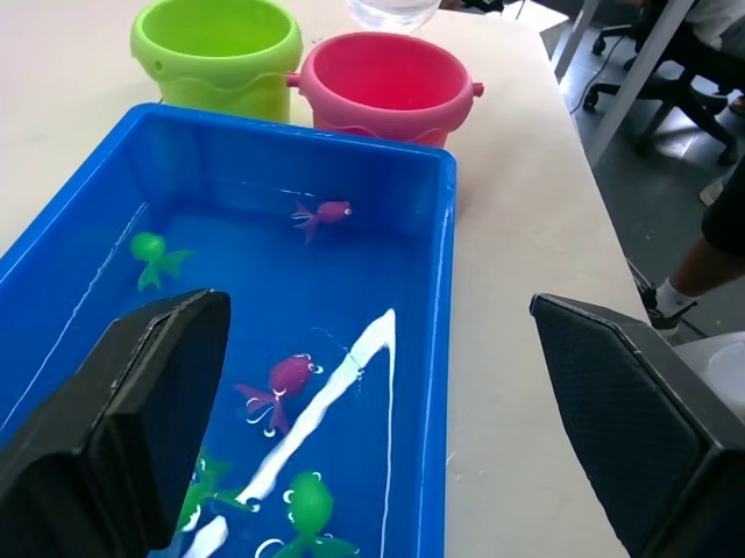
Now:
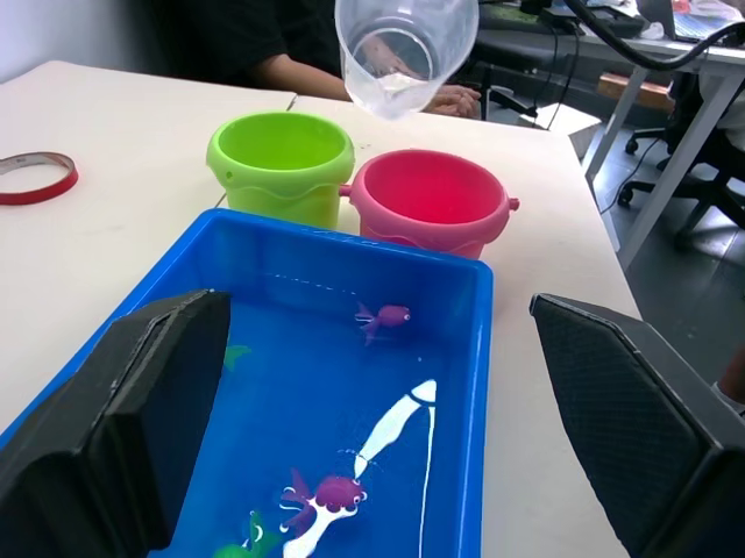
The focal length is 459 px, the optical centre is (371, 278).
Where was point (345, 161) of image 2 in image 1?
[291, 45]
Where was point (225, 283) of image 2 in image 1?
[166, 187]
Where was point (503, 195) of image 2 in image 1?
[467, 79]
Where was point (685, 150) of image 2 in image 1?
[651, 48]
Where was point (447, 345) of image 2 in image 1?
[410, 242]
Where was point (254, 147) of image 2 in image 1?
[185, 32]
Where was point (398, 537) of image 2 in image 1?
[366, 431]
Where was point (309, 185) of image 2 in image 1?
[250, 72]
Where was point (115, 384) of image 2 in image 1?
on the gripper
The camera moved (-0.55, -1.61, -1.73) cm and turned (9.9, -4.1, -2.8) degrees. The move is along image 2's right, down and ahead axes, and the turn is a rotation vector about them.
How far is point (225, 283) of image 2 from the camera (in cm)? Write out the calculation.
Match in image 1: (166, 187)
Lens distortion: small
With the camera's turn undone = (166, 187) rotated by (-9.9, 4.1, 2.8) degrees = (210, 260)
Disparity in y = 260 - 283 = -23 px
Pixels from centre = 260 - 278 = -18 px
Depth = (focal length * move down - pixels from centre * move ahead) / disparity = (459 * (-1.61) - (-18) * (-1.73)) / (-23) = (-738.99 - 31.14) / (-23) = -770.13 / (-23) = 33.5 cm
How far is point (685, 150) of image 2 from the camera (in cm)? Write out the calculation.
Match in image 1: (651, 48)
Lens distortion: small
With the camera's turn undone = (651, 48) rotated by (-9.9, 4.1, 2.8) degrees = (686, 146)
Disparity in y = 146 - 150 = -4 px, too small to triangulate
Estimated depth: about 109.2 cm
